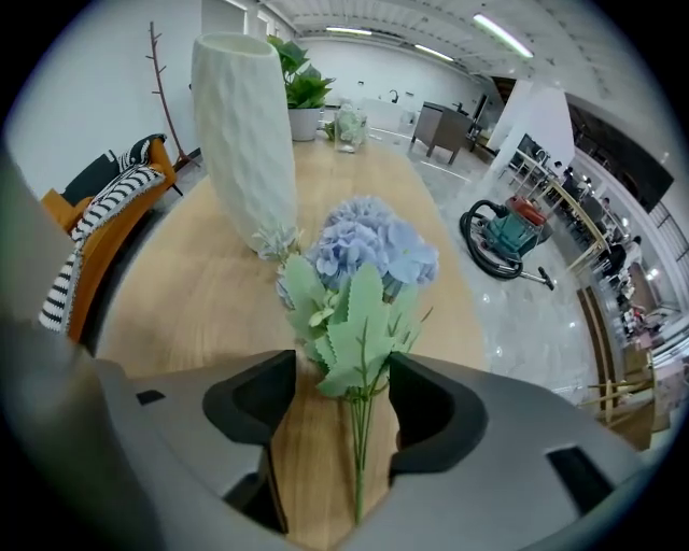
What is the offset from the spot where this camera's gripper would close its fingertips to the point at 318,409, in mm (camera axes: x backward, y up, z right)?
(-2, -57, -13)

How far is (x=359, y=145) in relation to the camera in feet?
1.345

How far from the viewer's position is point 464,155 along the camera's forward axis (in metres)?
2.680

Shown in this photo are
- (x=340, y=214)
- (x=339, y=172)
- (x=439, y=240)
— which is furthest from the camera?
(x=339, y=172)

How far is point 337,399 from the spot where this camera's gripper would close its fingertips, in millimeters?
51

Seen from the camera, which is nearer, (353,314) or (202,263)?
(353,314)

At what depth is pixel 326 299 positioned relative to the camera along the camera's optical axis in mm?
79

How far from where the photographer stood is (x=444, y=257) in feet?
0.684

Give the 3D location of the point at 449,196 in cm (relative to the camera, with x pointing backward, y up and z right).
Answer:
(-131.4, 74.8, 102.0)

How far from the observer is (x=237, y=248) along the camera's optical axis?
0.598ft

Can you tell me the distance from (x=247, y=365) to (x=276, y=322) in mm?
80

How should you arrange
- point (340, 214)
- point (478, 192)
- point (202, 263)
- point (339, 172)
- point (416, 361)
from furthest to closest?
point (478, 192)
point (339, 172)
point (202, 263)
point (340, 214)
point (416, 361)

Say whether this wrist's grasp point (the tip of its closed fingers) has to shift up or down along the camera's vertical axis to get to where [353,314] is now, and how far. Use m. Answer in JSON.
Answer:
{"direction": "up", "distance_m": 0.034}

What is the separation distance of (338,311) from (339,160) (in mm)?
392

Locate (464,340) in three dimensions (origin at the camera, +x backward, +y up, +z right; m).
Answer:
(-0.148, -0.073, 0.134)

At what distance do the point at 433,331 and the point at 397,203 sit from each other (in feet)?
0.706

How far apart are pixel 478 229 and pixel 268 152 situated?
4.942 ft

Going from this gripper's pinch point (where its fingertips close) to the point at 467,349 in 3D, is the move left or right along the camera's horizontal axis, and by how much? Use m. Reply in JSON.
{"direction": "right", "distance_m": 0.143}

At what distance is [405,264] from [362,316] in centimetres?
4.7

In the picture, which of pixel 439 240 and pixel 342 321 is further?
pixel 439 240

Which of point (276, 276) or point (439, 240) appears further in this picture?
point (439, 240)

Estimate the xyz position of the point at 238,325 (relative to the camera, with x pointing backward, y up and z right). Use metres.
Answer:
(-0.136, -0.049, -0.100)

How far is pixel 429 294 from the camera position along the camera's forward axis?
0.573 feet

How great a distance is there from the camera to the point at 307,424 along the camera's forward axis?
10.1 centimetres

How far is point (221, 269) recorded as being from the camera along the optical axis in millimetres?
164

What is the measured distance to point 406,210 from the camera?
257 millimetres

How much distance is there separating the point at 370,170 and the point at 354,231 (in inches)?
12.74
